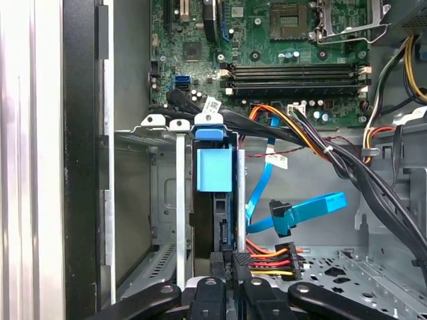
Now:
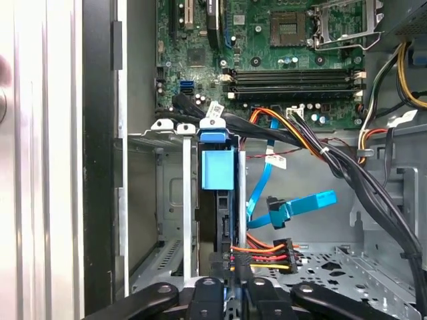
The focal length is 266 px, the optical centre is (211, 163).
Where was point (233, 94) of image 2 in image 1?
[231, 90]
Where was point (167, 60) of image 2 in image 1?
[162, 54]
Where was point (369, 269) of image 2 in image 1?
[375, 274]
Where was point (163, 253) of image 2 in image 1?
[157, 258]
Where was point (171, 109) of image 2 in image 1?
[165, 105]
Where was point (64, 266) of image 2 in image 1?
[53, 271]
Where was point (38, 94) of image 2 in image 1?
[26, 90]
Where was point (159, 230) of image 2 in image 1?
[154, 233]
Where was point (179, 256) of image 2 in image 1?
[173, 262]
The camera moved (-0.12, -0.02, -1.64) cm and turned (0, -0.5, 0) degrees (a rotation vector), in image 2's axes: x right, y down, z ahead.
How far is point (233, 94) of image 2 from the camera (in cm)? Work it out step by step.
In image 1: (231, 90)
Lens distortion: small
With the camera's turn undone = (231, 90) rotated by (0, 0.5, 0) degrees = (233, 90)
Disparity in y = 90 - 94 = -4 px, too small to triangulate
Depth by eye: about 29.4 cm
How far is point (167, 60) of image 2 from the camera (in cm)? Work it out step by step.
In image 1: (162, 54)
Lens distortion: small
With the camera's turn undone = (162, 54) rotated by (0, 0.5, 0) degrees = (164, 54)
Disparity in y = 54 - 60 = -6 px, too small to triangulate
Depth by eye: about 32.0 cm
